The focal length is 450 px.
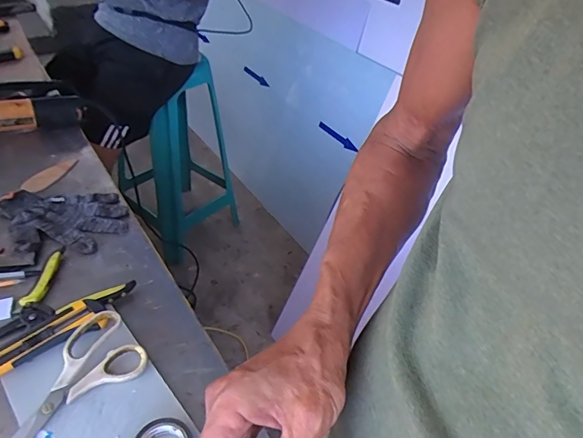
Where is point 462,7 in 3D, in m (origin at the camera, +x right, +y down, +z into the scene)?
(0.109, -0.135, 0.285)

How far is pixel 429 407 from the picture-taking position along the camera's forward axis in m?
0.236

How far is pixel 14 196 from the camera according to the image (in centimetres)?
69.4

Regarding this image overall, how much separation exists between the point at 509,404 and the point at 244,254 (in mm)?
1565

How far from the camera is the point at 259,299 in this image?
1.556m

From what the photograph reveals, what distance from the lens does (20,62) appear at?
41.89 inches

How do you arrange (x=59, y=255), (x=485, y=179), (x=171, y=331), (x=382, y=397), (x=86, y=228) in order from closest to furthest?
(x=485, y=179)
(x=382, y=397)
(x=171, y=331)
(x=59, y=255)
(x=86, y=228)

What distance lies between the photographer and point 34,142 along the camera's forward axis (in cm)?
85.6

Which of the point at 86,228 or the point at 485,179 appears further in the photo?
the point at 86,228

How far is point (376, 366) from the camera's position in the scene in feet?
0.930

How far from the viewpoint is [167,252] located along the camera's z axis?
156.8 cm

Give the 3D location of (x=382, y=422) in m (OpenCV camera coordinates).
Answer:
(0.053, 0.118, 0.259)

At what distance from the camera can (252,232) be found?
1.865 meters

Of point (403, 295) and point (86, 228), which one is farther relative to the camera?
point (86, 228)

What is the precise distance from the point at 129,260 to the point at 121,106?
69.5 cm

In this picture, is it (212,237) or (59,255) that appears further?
(212,237)

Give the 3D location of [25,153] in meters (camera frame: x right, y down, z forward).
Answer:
(-0.506, -0.125, 0.841)

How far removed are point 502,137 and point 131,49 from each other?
1170 mm

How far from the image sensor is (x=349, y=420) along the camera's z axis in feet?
0.914

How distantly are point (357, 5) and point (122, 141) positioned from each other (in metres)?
1.101

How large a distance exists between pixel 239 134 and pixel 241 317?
807mm

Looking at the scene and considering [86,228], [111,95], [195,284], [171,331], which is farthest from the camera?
[195,284]

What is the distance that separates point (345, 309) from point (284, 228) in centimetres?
161.8
